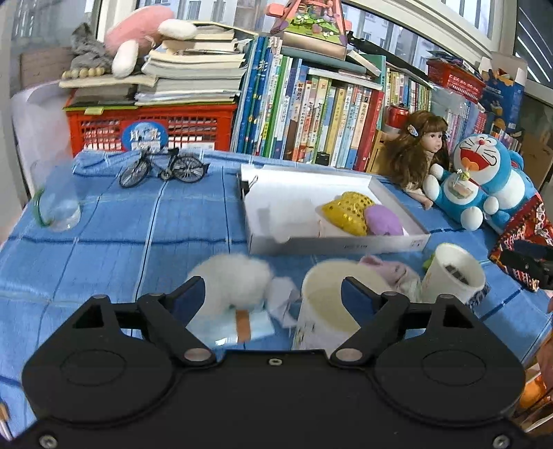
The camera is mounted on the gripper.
1. I want to know how far the white fluffy ball at pixel <235, 277> is from the camera.
225 mm
2. Determine the additional camera distance of the Doraemon plush at pixel <480, 179> over the pale pink cloth at pixel <391, 270>.
199 mm
3. Which one is less deep in the scene, the doll at pixel <418, 148> or the paper cup at pixel <327, 307>?
the paper cup
4. Under 300 mm from the camera, the model bicycle at pixel <162, 168>? Answer yes or no.
no
5. The white box at pixel <331, 244> — depth?
334 mm
6. The white fluffy ball at pixel <235, 277> is how far from the point at <324, 20>?
630 mm
7. Checking: how far is the pale pink cloth at pixel <391, 270> from the Doraemon plush at pixel <480, 179>?
428 mm
8. When you look at this photo, can you tell me which of the two, the point at <402, 118> or the point at <348, 274>, is positioned farther away from the camera that took it?
the point at <402, 118>
